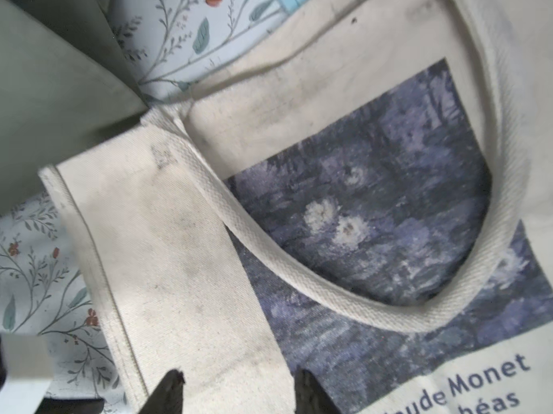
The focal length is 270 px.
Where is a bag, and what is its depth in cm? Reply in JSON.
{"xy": [294, 226], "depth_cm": 18.2}
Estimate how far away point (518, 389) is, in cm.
16.4
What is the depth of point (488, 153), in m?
0.16
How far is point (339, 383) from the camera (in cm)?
17.0
